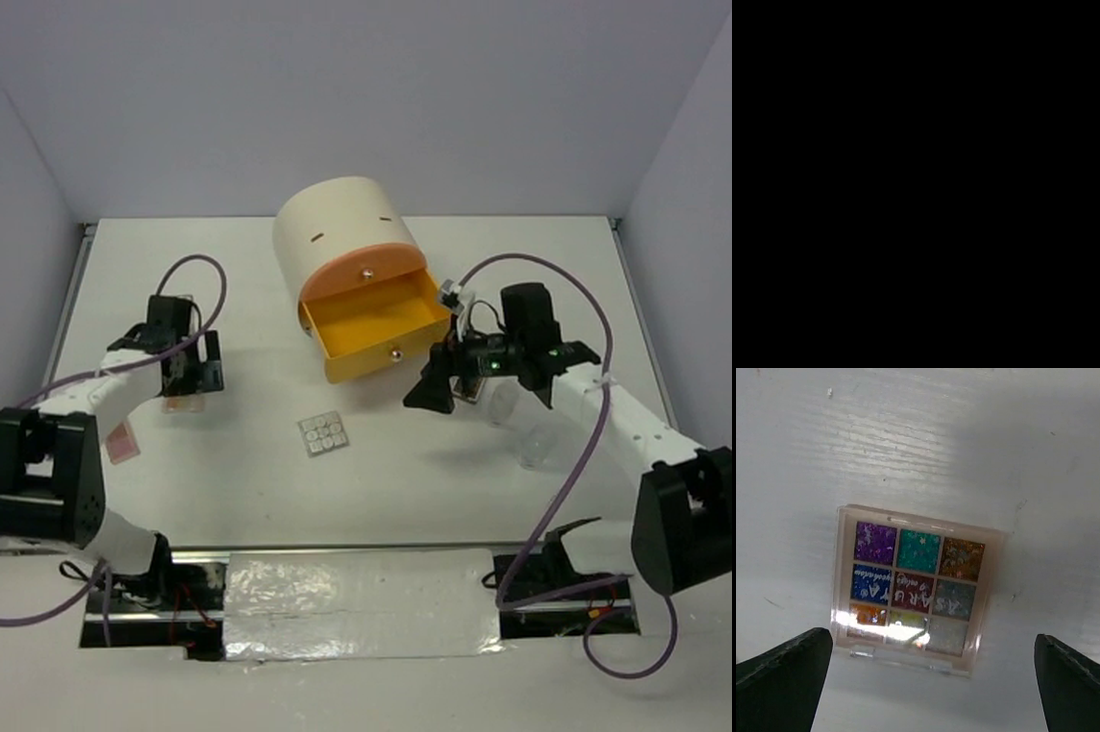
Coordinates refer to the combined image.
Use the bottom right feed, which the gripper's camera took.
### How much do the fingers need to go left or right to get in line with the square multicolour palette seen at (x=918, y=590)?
Left 0.3 inches

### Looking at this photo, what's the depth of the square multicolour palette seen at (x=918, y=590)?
6.8 inches

